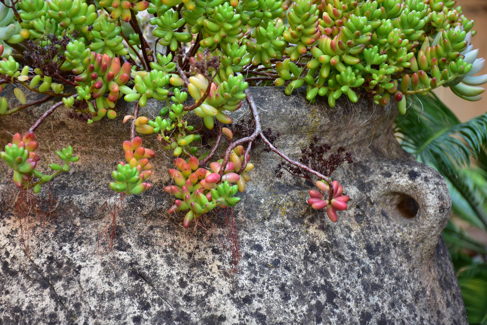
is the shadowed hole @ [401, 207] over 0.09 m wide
no
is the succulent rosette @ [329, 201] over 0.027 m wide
yes
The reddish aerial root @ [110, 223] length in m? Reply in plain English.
At full length, the reddish aerial root @ [110, 223] measures close to 0.062 m.
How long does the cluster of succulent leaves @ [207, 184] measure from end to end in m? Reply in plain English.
The true length of the cluster of succulent leaves @ [207, 184], not its pixel size, is 0.086 m.
